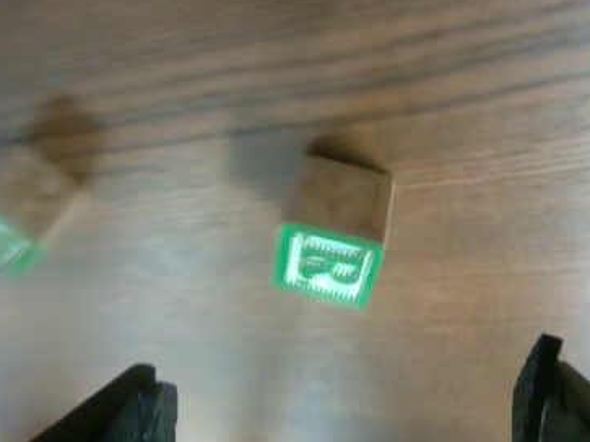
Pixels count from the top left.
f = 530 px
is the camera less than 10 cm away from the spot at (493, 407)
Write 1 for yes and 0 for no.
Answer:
0
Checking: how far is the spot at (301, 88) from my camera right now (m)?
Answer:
0.145
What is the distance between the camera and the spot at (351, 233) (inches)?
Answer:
5.9
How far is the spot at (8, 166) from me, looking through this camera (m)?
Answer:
0.199
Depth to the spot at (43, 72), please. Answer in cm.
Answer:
16.4
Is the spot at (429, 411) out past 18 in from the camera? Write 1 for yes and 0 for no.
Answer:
0
